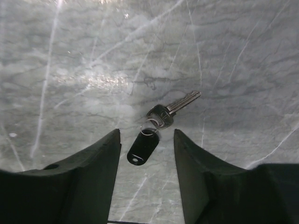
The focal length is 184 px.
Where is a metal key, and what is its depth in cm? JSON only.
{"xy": [173, 107], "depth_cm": 16.9}
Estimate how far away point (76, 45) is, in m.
0.150
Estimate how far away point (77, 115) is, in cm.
17.9
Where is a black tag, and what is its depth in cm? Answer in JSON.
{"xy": [144, 145], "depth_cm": 18.6}
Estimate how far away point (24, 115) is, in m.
0.183
